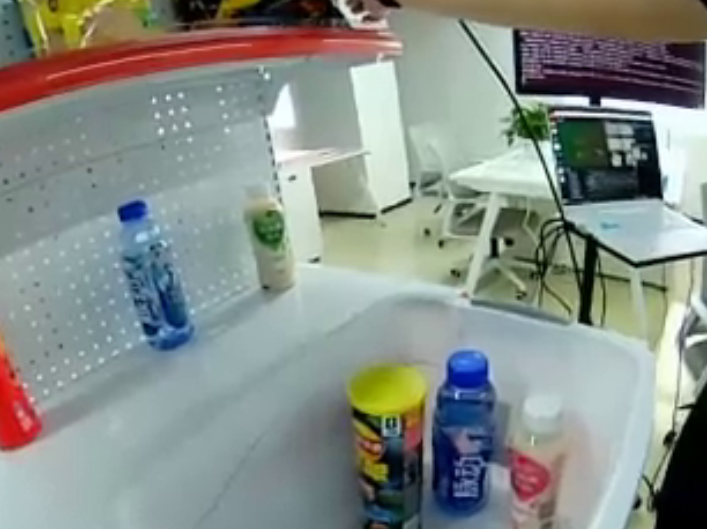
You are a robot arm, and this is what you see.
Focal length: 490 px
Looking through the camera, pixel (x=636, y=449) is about 27.4 centimeters away.
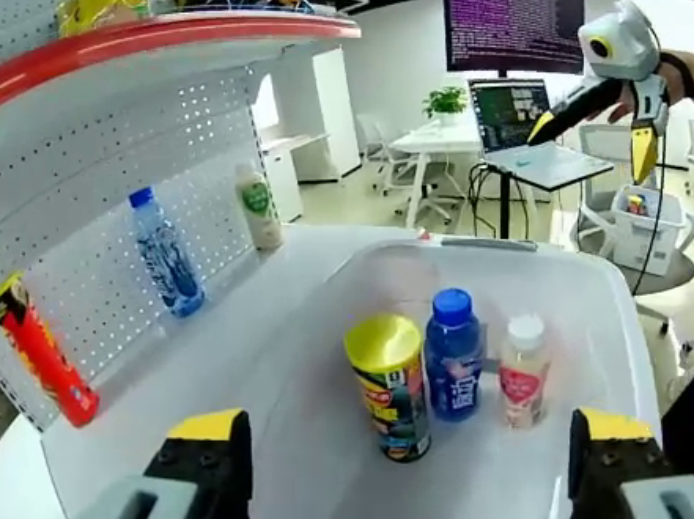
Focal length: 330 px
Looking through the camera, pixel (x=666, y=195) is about 88.9 centimeters away.
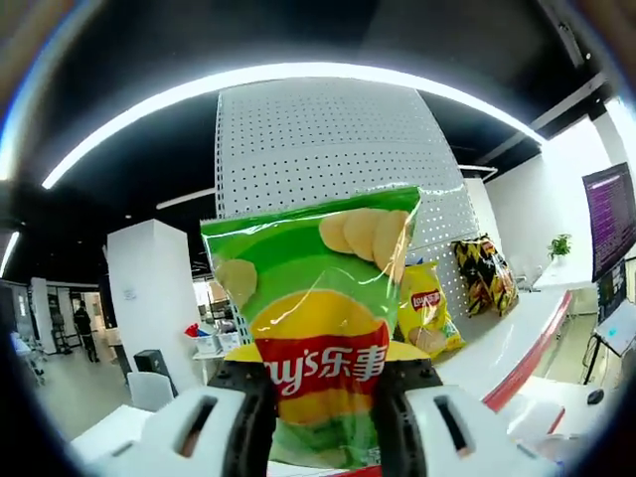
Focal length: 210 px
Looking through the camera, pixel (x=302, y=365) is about 6.8 centimeters away.
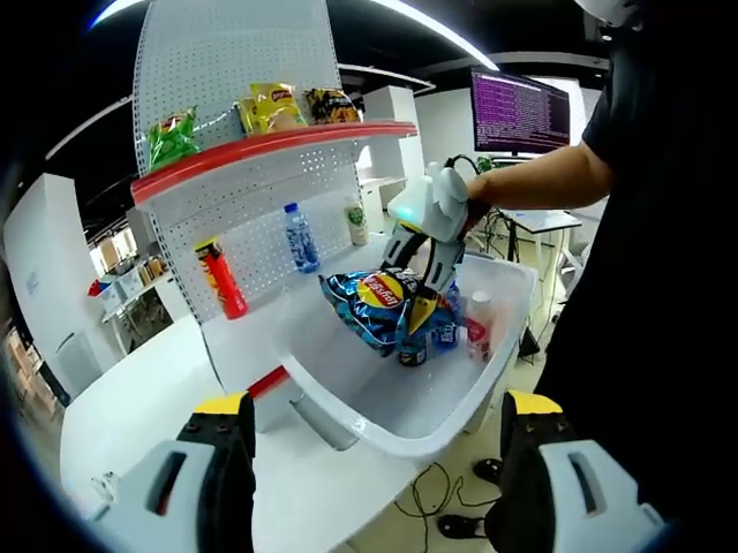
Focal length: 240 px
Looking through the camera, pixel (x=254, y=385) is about 35.1 centimeters away.
